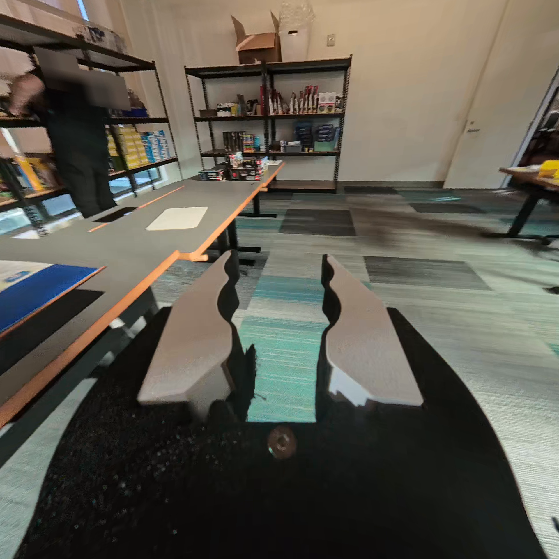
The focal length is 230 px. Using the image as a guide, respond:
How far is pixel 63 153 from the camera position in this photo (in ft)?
5.822

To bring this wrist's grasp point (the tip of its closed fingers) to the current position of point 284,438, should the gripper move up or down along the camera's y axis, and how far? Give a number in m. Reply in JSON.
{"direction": "down", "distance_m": 0.050}

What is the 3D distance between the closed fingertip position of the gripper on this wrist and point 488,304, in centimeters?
215.1

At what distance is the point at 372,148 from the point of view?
164.50 inches

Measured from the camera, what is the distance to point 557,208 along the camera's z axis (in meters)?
3.260

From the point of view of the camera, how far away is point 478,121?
12.051 ft

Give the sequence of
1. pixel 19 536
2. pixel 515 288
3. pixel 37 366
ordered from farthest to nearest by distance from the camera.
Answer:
1. pixel 515 288
2. pixel 19 536
3. pixel 37 366

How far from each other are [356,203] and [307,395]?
329.3 cm

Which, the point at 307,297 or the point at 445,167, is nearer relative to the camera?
the point at 307,297

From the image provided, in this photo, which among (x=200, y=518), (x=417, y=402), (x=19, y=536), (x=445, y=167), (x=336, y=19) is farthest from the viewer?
(x=445, y=167)

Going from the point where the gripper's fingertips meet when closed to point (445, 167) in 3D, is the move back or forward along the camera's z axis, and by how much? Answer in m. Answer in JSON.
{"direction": "forward", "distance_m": 4.015}

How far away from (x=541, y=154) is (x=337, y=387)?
5.753 m

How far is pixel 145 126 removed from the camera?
3.895 m

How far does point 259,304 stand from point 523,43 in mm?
5053

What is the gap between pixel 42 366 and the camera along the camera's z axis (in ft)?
1.416

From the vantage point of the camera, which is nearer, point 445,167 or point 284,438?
point 284,438

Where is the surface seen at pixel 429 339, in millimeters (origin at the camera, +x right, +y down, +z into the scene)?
(909, 367, 1426)

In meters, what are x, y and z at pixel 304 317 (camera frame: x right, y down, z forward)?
(0.174, 0.259, 1.602)

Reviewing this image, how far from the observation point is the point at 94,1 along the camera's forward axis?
9.523 feet

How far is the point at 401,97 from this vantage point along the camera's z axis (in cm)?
373.3

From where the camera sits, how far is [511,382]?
1.192 metres

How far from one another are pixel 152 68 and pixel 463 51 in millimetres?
4351

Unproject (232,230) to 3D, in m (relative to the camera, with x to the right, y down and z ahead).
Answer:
(-0.462, -0.479, 2.303)

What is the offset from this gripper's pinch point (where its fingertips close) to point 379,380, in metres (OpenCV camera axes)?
(0.028, 0.044, -0.086)

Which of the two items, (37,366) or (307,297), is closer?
(37,366)

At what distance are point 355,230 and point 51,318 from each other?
2788 mm

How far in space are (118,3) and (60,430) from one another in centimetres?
511.8
